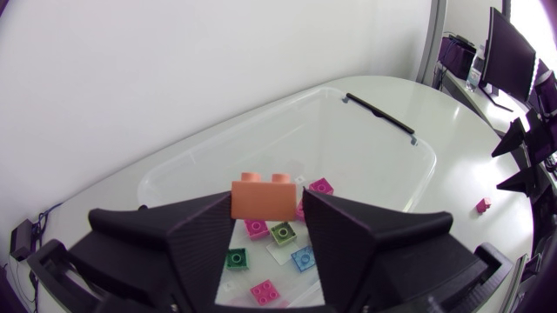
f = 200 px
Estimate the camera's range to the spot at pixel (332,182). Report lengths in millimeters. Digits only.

361

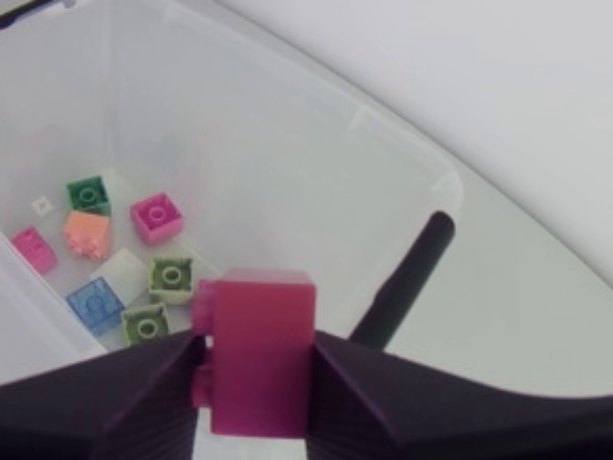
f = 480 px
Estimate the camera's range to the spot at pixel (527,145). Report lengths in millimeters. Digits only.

478

